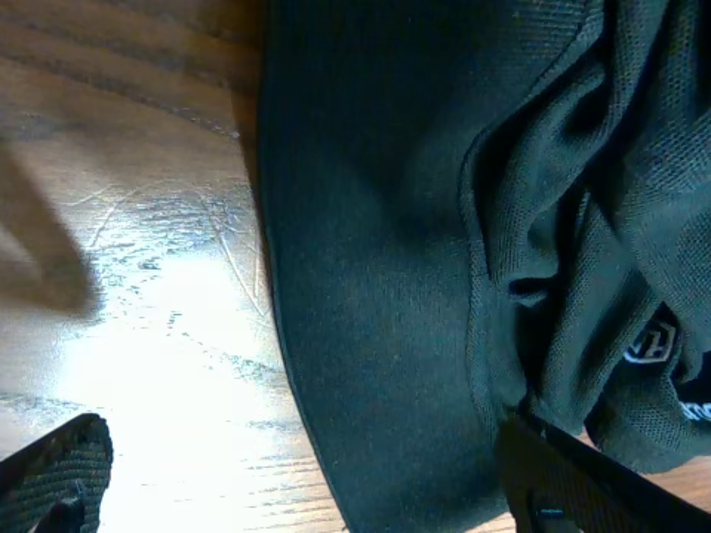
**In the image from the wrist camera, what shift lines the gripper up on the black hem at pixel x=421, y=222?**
3.0cm to the right and 2.9cm up, then it's aligned.

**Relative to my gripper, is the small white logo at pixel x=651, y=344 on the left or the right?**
Should be right.

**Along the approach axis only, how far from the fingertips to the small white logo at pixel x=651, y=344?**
That'd be 4.0cm.

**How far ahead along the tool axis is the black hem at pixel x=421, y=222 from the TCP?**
Looks like 4.2cm.

